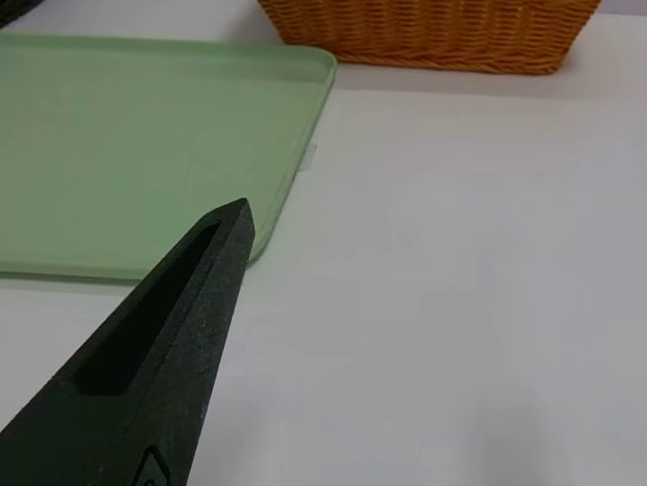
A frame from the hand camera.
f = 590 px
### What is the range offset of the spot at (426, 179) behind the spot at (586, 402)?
Close to 12.6 cm.

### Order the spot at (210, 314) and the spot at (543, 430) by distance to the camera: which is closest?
Going with the spot at (210, 314).

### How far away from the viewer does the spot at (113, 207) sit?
About 34.0 cm.

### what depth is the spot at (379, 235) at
Roughly 30.9 cm.

